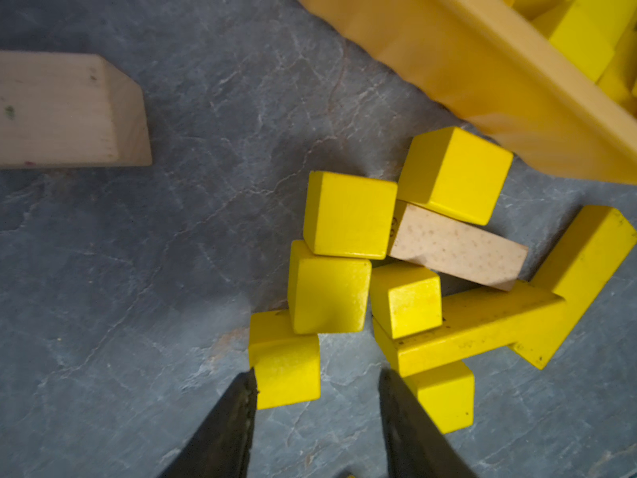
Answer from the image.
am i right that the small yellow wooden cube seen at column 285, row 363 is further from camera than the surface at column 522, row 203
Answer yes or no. no
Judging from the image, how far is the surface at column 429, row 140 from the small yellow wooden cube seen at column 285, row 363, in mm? About 108 mm apart.
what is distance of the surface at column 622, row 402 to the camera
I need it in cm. It's about 21.0 cm away.
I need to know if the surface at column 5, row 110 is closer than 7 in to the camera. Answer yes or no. yes
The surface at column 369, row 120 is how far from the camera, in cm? It's 12.6 cm away.
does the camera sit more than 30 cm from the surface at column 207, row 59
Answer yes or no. no
